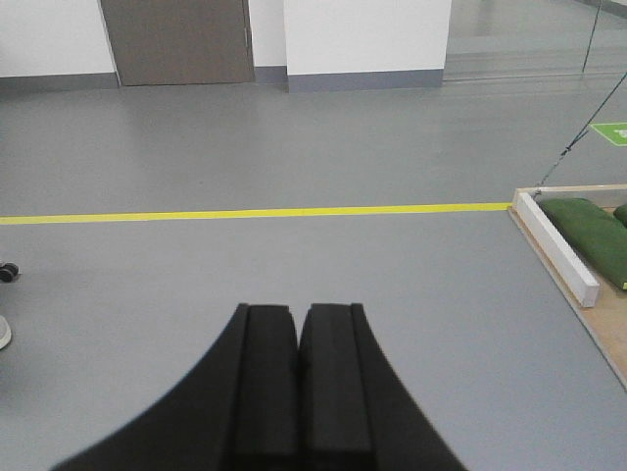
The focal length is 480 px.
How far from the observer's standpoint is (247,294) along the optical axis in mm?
1451

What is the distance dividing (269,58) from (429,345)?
2.399 metres

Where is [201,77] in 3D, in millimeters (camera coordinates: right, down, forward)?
(-665, -911, 3251)

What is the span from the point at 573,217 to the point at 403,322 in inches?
27.30

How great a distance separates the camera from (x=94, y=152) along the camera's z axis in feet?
7.897

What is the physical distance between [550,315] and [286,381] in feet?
4.629

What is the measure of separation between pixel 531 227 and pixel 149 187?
4.870 feet

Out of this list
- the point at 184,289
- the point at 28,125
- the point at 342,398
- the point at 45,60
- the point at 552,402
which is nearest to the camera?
the point at 342,398

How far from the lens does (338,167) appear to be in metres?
2.138

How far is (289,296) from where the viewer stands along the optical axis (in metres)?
1.434

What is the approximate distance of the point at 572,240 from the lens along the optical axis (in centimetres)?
151.4

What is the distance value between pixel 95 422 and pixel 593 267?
1.412 m

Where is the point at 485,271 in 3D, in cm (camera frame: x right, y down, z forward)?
(56.7, 17.8, 148.9)

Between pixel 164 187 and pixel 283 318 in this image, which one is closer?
pixel 283 318

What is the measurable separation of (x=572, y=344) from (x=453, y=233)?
0.535m

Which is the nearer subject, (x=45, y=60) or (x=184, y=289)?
(x=184, y=289)

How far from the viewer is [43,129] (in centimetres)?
271.2

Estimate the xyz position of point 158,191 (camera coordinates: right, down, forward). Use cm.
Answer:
(-59.6, -8.9, 202.9)

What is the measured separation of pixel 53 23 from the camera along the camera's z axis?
3.071m

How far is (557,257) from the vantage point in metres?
1.441

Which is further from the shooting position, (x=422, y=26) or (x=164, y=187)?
(x=422, y=26)

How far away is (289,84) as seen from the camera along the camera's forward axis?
3.015 meters

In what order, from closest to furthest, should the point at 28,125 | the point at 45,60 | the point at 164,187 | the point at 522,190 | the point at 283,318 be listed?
the point at 283,318
the point at 522,190
the point at 164,187
the point at 28,125
the point at 45,60
